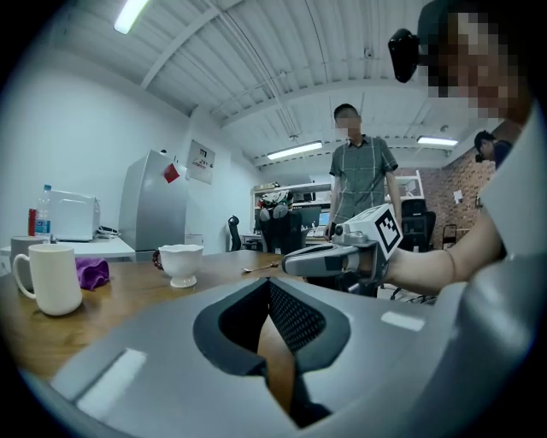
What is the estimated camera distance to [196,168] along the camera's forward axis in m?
1.565

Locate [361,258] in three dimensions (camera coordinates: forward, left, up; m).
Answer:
(0.155, -0.124, -0.058)

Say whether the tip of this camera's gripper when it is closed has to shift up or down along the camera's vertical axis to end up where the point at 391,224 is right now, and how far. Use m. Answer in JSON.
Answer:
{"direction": "up", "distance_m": 0.043}

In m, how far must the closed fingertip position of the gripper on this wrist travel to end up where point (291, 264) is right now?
0.052

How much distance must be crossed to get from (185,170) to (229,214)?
1299 millimetres

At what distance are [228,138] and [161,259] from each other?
8.650 feet

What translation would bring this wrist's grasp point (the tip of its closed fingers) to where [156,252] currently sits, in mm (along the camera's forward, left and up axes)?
(134, 289, -32)

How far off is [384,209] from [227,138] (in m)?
2.729

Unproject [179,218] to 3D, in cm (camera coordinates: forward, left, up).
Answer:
(108.1, 90.3, -1.1)

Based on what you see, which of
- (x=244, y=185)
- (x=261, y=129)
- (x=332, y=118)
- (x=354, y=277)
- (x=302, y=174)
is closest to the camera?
(x=354, y=277)

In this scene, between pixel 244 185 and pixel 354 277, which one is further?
pixel 244 185

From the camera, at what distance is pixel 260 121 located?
205.2cm

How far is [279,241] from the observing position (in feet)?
4.098

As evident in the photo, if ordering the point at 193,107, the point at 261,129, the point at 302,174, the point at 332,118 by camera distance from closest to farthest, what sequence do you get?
the point at 193,107, the point at 332,118, the point at 261,129, the point at 302,174

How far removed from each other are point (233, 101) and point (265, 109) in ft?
1.706

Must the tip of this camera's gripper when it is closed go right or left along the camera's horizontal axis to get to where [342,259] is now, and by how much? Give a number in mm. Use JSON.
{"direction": "right", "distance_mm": 82}

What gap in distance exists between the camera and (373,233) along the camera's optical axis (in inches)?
5.86

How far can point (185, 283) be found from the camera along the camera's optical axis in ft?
0.746

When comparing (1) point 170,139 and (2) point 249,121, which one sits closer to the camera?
(1) point 170,139

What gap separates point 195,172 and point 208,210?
1.869ft

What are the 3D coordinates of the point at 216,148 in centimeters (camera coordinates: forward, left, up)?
(190.8, 94.3, 115.5)

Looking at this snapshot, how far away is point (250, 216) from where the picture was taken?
3.071 m

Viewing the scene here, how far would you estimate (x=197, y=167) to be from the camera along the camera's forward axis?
5.178ft

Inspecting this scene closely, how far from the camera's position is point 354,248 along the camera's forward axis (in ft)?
0.511

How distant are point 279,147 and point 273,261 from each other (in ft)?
9.670

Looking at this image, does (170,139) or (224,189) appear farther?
(224,189)

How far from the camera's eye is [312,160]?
3.199 metres
